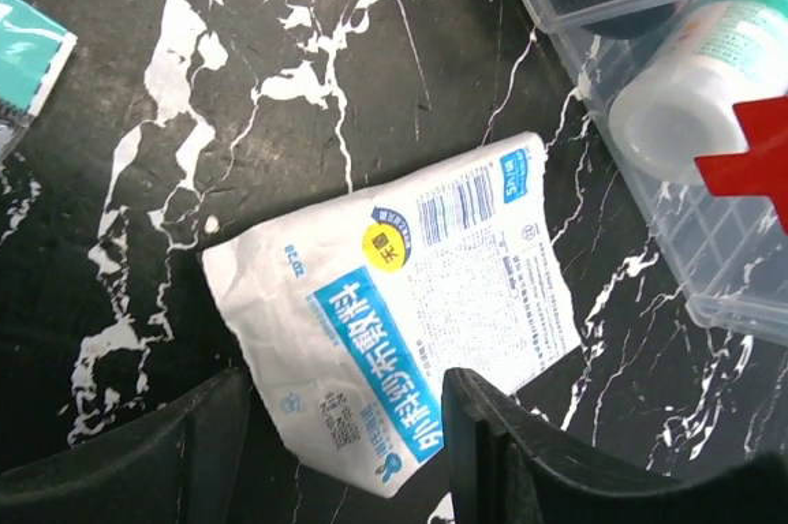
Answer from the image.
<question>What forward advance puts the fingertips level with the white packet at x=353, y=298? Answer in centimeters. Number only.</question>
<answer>1.6</answer>
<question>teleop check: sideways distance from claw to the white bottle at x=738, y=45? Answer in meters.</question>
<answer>right by 0.124</answer>
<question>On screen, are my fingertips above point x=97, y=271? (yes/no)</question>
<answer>No.</answer>
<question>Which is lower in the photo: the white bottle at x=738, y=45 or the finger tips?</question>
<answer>The finger tips.</answer>
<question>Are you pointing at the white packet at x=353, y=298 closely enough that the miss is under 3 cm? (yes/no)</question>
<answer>Yes.</answer>
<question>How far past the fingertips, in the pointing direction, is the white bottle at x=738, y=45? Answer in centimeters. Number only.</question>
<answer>8.7</answer>
